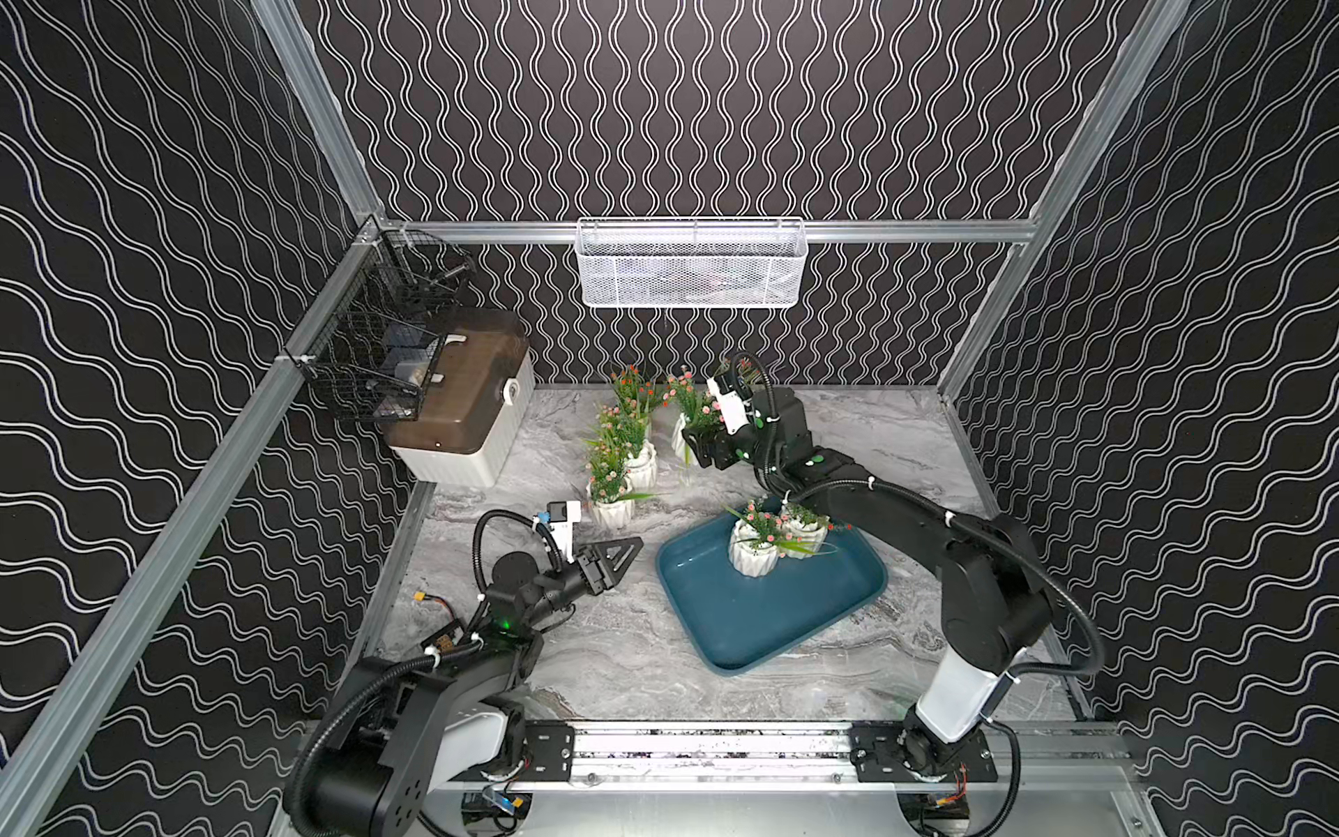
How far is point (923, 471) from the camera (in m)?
1.084
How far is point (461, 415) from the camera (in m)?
0.918
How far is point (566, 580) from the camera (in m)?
0.735
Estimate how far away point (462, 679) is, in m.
0.523
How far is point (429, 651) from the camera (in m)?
0.507
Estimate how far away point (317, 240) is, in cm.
81.5
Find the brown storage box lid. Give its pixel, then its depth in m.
(473, 373), 0.969 m
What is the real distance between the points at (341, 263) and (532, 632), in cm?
67.7
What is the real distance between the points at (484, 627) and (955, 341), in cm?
110.3
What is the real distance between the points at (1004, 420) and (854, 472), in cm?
61.7
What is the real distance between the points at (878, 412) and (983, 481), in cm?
26.2
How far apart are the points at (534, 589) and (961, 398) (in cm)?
106.9
